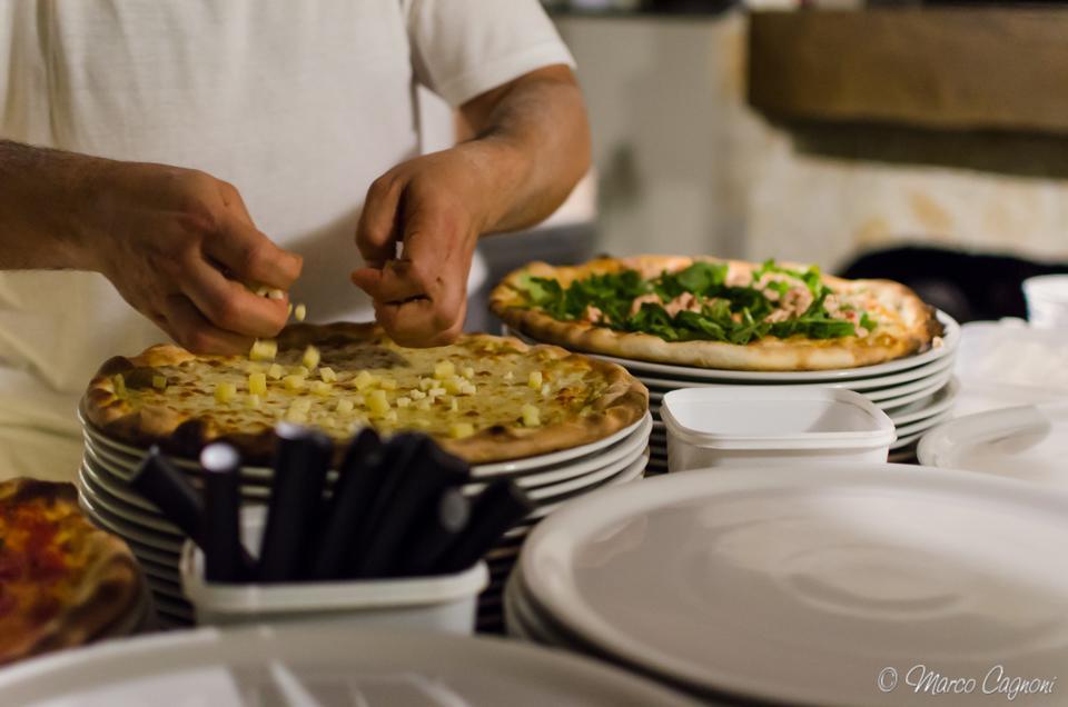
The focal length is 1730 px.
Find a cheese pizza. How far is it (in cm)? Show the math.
Position in the image: (367, 390)
Edge pixels: (87, 395), (643, 395)
Apparent size = 643 − 87 = 556 px
True size ≈ 33.2 cm
Distance = focal length × true size ÷ apparent size = 1730 × 33.2 ÷ 556 = 103.3 cm
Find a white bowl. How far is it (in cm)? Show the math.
Position in the image: (772, 426)
Edge pixels: (665, 424), (892, 426)
Apparent size = √((892 − 665)² + (426 − 424)²) = 227 px
True size ≈ 13.4 cm
Distance = focal length × true size ÷ apparent size = 1730 × 13.4 ÷ 227 = 102.1 cm
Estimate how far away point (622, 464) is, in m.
0.964
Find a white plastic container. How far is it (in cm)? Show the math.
Position in the image: (333, 595)
Edge pixels: (181, 586), (475, 604)
Apparent size = √((475 − 181)² + (604 − 586)²) = 295 px
True size ≈ 12.9 cm
Distance = focal length × true size ÷ apparent size = 1730 × 12.9 ÷ 295 = 75.7 cm
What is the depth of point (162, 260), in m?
1.007
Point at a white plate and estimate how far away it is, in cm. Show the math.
Position in the image: (795, 375)
Edge pixels: (522, 338), (952, 351)
Apparent size = √((952 − 522)² + (351 − 338)²) = 430 px
True size ≈ 28.1 cm
Distance = focal length × true size ÷ apparent size = 1730 × 28.1 ÷ 430 = 113.1 cm
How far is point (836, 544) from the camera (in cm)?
90.5
